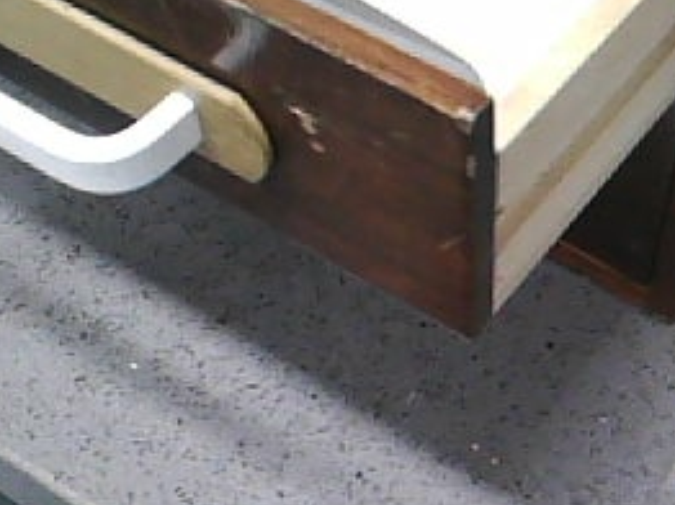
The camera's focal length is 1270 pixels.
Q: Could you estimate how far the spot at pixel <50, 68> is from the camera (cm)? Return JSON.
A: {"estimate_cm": 34.3}
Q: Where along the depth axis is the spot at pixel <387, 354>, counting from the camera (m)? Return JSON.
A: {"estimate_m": 0.448}
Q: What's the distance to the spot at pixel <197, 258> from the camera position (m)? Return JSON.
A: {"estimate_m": 0.482}
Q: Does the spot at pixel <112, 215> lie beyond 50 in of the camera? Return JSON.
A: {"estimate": false}
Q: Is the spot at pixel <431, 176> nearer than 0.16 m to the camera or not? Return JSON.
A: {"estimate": false}
